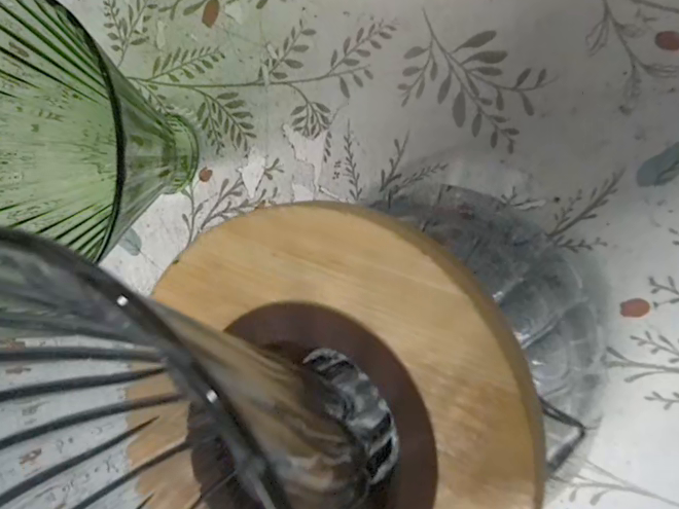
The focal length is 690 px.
camera depth of the spot at pixel 64,475: 5.6 inches
camera depth of the spot at pixel 554,10: 8.7 inches
camera depth of the spot at pixel 408,467: 5.6 inches
camera depth of the spot at pixel 596,58: 8.5 inches
camera depth of the spot at pixel 244,193: 10.9 inches
camera depth of the spot at pixel 507,165: 9.1 inches
camera depth of the spot at pixel 566,275: 9.0 inches
Euclidean the spot at pixel 566,275–the spot at pixel 408,467: 4.4 inches
